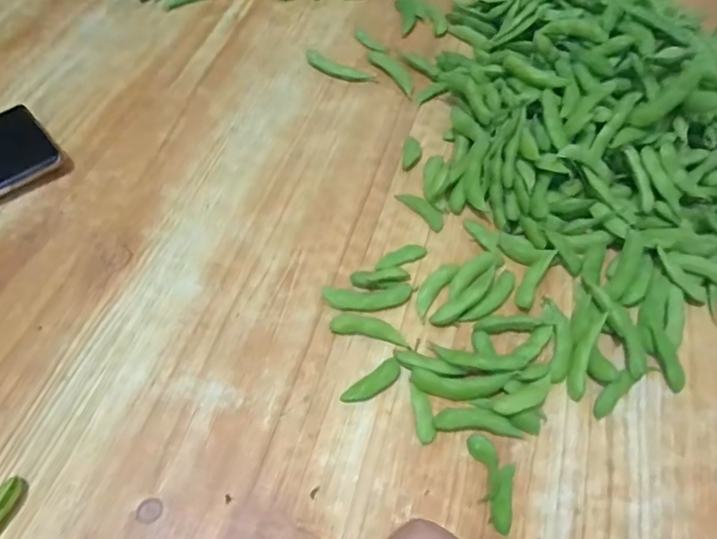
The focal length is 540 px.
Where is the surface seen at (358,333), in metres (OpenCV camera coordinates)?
(0.000, 0.040, 0.334)

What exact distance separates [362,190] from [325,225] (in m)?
0.044

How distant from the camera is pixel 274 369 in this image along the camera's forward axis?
32.0cm

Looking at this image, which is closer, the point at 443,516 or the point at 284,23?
the point at 443,516

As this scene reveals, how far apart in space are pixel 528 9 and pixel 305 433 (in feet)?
1.279

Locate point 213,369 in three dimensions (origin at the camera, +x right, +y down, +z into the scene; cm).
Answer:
(-8.6, 5.9, 31.9)

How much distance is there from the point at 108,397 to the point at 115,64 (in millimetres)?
305

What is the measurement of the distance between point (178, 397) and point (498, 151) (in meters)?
0.268

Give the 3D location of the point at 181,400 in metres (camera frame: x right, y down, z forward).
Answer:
(-0.102, 0.075, 0.307)

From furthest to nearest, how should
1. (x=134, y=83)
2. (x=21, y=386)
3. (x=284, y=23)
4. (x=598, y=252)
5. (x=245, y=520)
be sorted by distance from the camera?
(x=284, y=23) > (x=134, y=83) > (x=598, y=252) > (x=21, y=386) > (x=245, y=520)

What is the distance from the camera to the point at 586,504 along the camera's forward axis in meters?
0.283

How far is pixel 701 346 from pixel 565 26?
260 mm

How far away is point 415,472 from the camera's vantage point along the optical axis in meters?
0.290

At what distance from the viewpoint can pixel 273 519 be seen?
0.903 feet

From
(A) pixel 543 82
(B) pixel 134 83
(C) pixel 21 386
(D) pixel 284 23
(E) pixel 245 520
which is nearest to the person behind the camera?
(E) pixel 245 520

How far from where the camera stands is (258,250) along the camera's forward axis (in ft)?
1.201

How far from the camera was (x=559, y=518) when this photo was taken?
280 mm

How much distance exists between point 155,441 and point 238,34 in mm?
373

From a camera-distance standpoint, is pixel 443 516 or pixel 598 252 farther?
pixel 598 252

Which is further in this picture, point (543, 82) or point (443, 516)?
point (543, 82)

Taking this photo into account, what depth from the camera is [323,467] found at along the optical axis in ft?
0.954

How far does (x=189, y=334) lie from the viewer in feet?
1.084

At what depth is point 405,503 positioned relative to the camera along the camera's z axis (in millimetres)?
280
